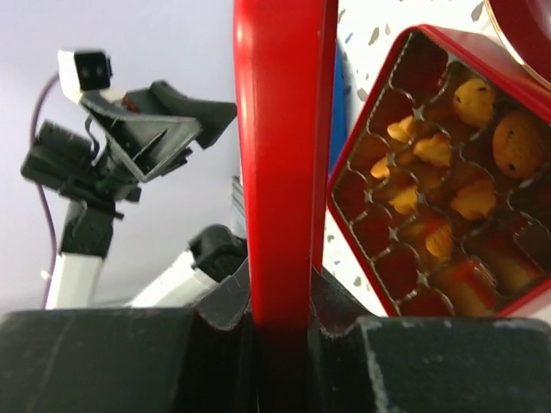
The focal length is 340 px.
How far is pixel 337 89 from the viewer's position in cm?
39.2

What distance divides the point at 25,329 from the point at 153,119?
0.320 metres

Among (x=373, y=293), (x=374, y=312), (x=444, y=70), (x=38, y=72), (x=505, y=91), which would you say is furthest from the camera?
(x=38, y=72)

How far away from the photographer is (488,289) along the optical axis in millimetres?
212

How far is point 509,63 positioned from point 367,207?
15.6 cm

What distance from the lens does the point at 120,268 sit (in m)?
0.812

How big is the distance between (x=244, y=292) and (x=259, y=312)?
0.024m

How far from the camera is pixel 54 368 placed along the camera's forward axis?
3.1 cm

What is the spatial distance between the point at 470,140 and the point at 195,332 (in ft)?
0.733

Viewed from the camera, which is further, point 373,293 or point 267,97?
point 373,293

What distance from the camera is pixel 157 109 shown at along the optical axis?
0.385m

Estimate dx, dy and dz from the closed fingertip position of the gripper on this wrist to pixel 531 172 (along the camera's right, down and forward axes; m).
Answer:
(0.142, -0.040, 0.039)

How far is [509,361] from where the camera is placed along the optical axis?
0.102ft

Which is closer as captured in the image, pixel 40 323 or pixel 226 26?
pixel 40 323

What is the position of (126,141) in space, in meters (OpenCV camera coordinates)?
(-0.154, -0.070, 0.334)

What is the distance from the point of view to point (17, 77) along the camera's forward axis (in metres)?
0.597

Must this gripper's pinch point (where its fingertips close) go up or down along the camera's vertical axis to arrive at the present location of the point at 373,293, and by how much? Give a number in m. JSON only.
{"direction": "down", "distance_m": 0.076}

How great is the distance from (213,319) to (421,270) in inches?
8.89

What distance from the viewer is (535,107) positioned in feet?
0.536

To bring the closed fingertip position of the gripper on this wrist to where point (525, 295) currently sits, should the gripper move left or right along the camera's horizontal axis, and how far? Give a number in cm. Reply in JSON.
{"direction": "right", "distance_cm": 13.2}

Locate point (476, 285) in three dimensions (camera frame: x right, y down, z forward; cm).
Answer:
(13.0, 4.9, 22.5)

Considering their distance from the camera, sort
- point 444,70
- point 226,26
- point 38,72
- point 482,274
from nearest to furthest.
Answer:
1. point 482,274
2. point 444,70
3. point 38,72
4. point 226,26

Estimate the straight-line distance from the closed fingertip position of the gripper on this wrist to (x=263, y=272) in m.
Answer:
0.082

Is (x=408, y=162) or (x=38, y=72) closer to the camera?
(x=408, y=162)

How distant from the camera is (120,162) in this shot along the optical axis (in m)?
0.381

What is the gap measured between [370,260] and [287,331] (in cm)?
24.3

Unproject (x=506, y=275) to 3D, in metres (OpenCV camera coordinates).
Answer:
(0.134, 0.038, 0.200)
